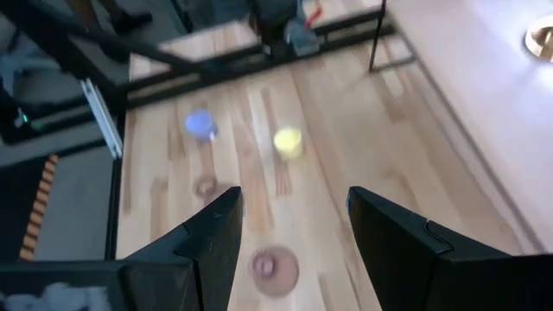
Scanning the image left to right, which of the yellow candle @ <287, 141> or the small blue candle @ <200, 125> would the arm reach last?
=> the yellow candle
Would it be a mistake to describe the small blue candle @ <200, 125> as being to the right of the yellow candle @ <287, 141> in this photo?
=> yes
